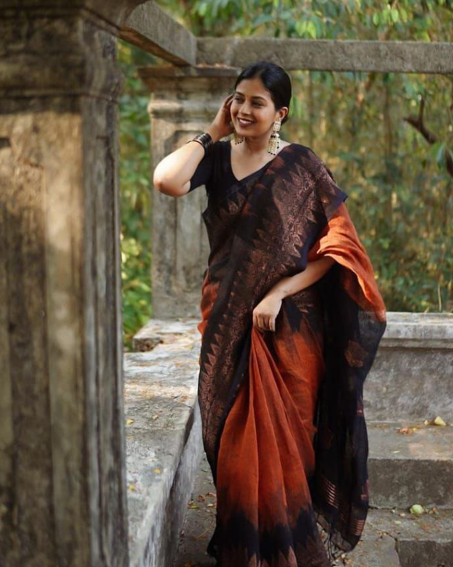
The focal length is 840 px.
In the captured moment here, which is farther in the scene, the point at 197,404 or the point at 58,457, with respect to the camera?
the point at 197,404

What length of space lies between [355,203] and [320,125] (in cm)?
82

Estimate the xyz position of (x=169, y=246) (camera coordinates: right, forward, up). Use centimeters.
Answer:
(-33, 485, 21)

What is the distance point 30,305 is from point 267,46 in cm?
321

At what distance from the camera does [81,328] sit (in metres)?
1.61

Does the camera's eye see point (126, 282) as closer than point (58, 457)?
No

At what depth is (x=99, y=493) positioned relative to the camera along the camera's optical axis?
5.68 ft

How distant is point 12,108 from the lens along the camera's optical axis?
156cm

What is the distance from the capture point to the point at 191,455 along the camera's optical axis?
3.39m

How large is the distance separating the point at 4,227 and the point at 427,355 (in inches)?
126

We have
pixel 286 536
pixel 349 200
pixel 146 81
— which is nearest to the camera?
pixel 286 536

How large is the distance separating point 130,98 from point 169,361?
4420 millimetres

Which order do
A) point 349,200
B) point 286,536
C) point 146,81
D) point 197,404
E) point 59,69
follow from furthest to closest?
1. point 349,200
2. point 146,81
3. point 197,404
4. point 286,536
5. point 59,69

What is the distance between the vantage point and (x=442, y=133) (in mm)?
6546

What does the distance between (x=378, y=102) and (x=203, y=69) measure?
2.96 m

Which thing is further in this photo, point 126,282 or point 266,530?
point 126,282

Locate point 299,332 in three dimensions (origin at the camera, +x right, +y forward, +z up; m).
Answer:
(0.24, 2.71, -0.16)

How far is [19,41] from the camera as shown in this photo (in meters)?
1.52

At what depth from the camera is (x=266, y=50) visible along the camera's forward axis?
4500 millimetres

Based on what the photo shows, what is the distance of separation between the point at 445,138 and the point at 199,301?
2648 millimetres

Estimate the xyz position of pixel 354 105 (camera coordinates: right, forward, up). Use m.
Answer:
(1.10, 7.15, 1.52)

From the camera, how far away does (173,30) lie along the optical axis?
12.5ft

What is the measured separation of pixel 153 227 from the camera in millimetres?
4875
